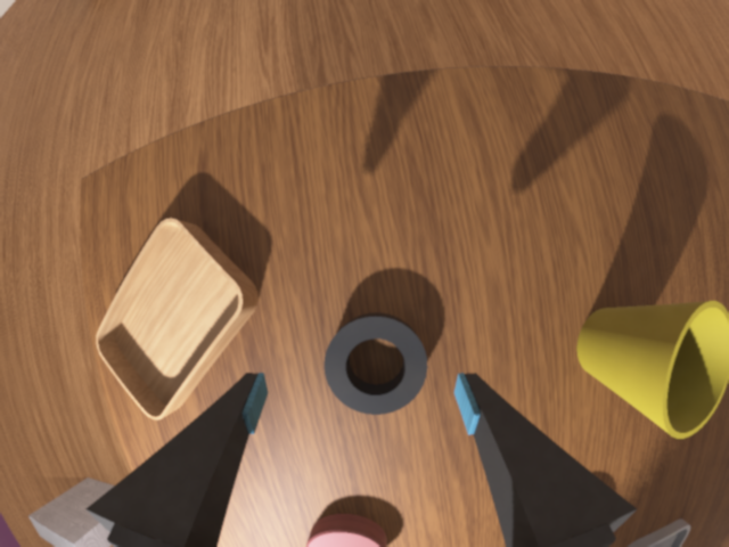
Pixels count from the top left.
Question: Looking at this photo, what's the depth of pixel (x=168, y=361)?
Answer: It's about 19.1 cm away.

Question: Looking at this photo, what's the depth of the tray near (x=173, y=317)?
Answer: It's about 19.1 cm away.

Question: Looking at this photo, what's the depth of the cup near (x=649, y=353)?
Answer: It's about 10.3 cm away.

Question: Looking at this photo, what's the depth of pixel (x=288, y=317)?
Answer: It's about 18.9 cm away.

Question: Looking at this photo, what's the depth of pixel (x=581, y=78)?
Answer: It's about 17.8 cm away.

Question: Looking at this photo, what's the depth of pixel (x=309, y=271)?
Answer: It's about 18.8 cm away.

